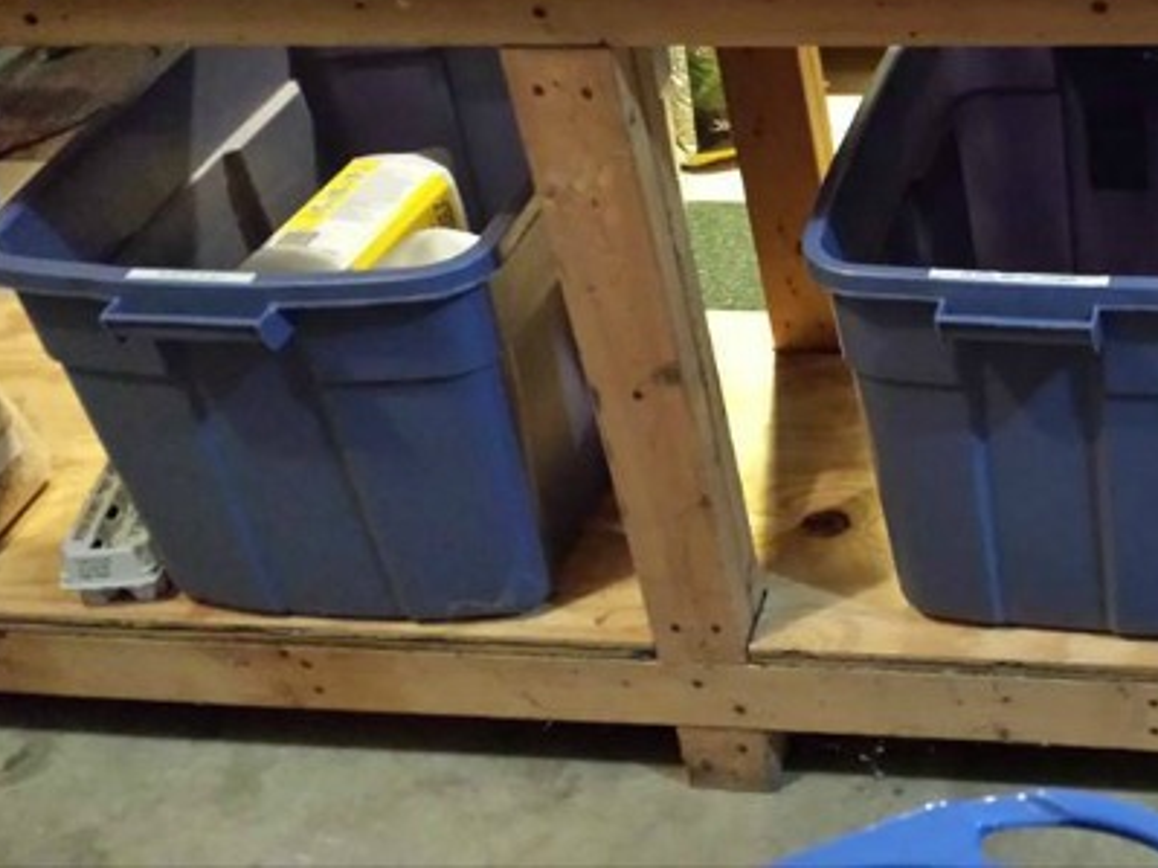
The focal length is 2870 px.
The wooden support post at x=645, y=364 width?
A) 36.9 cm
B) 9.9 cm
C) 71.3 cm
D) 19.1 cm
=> B
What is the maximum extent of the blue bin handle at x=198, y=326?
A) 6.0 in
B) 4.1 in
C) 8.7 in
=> A
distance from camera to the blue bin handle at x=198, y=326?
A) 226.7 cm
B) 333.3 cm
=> A
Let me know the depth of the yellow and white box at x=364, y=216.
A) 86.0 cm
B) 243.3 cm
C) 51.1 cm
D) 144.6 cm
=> B
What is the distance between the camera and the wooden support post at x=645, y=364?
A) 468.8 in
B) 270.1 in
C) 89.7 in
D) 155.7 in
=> C
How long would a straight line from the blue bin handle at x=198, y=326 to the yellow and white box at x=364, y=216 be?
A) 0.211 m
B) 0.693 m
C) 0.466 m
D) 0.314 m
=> A
